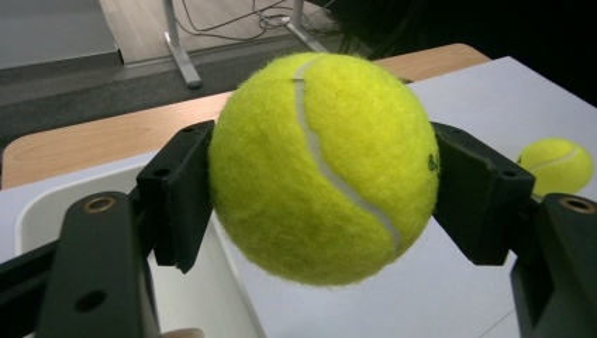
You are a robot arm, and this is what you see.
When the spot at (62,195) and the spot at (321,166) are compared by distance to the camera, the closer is the spot at (321,166).
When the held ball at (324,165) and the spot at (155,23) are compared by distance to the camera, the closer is the held ball at (324,165).
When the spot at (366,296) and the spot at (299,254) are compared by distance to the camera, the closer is the spot at (299,254).
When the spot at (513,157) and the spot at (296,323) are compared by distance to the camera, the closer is the spot at (296,323).
